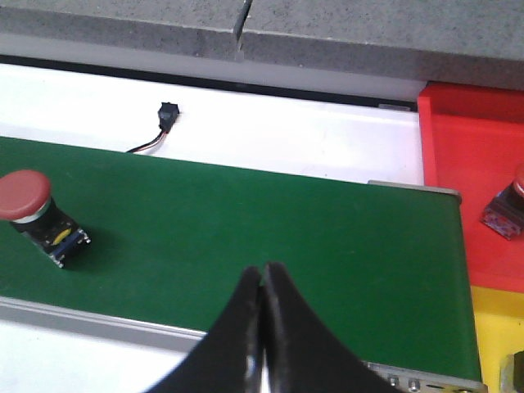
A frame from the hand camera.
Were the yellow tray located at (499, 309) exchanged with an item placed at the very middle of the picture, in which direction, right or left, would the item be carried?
right
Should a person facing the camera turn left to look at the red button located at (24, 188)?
no
